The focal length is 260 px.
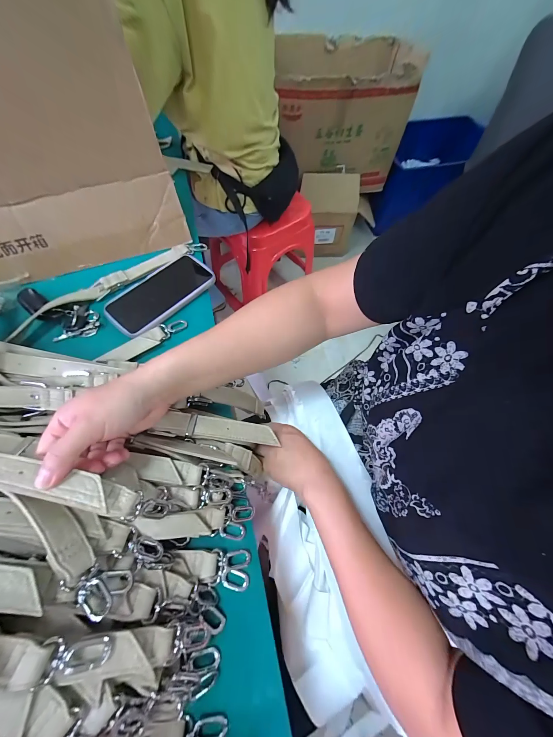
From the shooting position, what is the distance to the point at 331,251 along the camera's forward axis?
1.526m

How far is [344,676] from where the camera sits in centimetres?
35.6

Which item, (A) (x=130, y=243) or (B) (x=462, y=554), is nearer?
(B) (x=462, y=554)

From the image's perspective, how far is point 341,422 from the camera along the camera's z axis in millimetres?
413

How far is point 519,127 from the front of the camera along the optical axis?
3.857ft

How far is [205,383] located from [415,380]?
0.659 ft

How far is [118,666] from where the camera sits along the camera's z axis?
0.188m

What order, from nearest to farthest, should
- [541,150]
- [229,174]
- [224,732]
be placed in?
[541,150]
[224,732]
[229,174]

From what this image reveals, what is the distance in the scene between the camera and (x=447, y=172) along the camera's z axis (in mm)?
1329

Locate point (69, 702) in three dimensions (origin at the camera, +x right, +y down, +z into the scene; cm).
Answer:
(-13.7, 22.1, 17.4)

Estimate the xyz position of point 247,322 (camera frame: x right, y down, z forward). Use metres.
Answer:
(-0.033, -0.051, 0.292)

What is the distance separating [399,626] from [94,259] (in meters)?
0.638

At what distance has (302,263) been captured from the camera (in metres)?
1.312

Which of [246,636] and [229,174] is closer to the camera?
[246,636]

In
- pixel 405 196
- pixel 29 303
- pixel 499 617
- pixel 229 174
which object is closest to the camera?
pixel 499 617

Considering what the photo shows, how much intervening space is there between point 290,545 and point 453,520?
10.85 inches

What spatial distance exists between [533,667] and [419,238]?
0.916 ft

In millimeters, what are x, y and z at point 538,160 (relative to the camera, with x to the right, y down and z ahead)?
(144, -114, 145)

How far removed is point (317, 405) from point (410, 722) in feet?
1.069

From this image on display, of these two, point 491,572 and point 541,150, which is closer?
point 541,150

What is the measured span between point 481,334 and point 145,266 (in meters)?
0.476

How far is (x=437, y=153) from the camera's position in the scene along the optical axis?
1.732m

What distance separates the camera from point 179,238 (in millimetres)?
485
